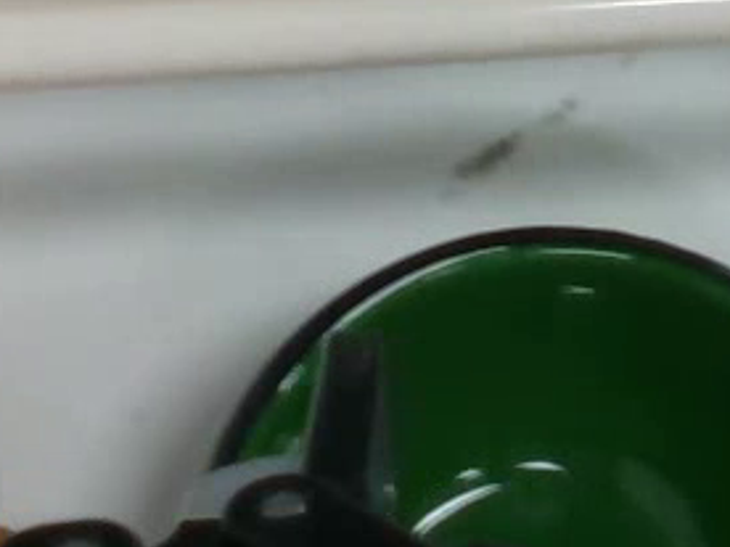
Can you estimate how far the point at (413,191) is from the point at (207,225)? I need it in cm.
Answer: About 5.0 cm, straight-line.
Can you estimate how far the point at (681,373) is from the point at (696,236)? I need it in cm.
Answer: About 6.1 cm, straight-line.
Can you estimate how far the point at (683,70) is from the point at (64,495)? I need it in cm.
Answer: About 18.0 cm, straight-line.
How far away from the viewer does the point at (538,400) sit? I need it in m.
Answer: Depth: 0.347 m.
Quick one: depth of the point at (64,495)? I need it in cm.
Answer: 36.7 cm.
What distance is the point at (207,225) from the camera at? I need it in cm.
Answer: About 38.2 cm from the camera.
